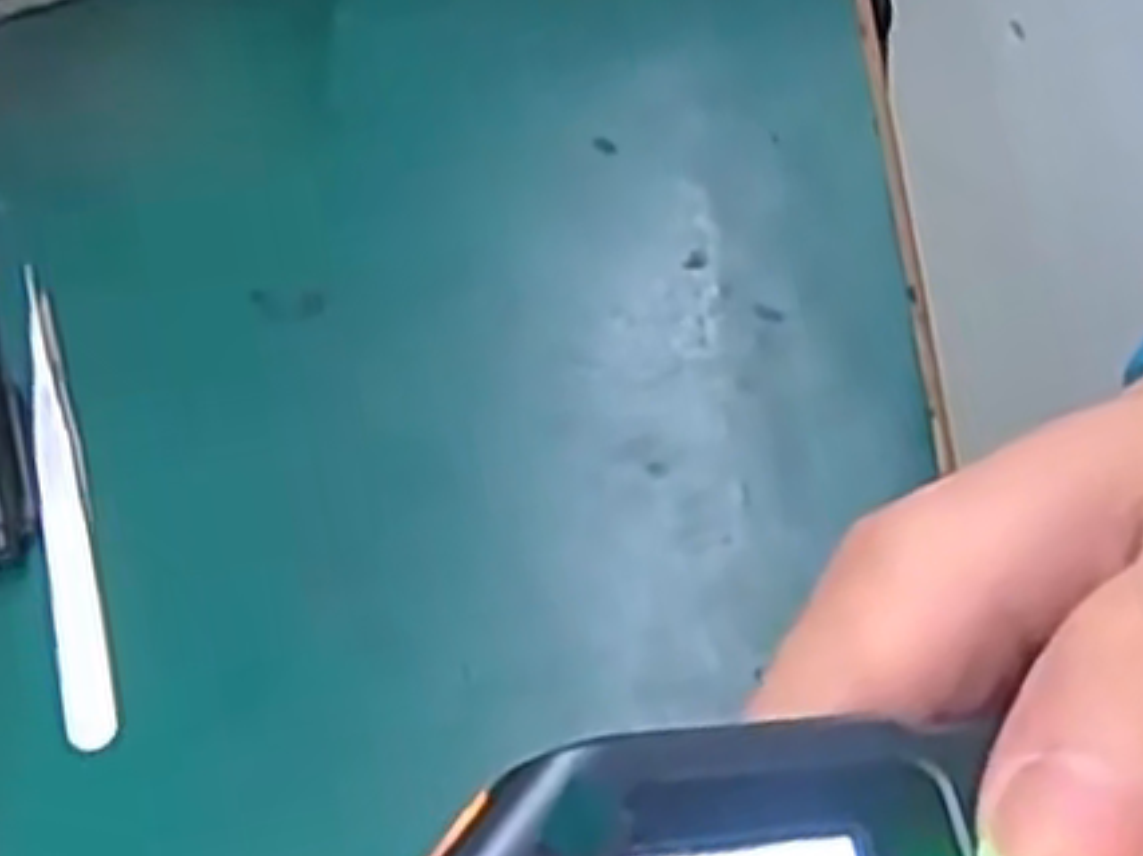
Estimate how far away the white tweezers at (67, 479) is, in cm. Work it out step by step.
Opposite edges: (33, 268), (88, 752)
Real span across the line of sight ≈ 9.7 cm
Span in pixels = sqrt((88 - 33)^2 + (752 - 268)^2) = 487 px
Focal length ≈ 1710 px
Depth = focal length * real span / span in pixels = 1710 * 9.7 / 487 = 34.1 cm
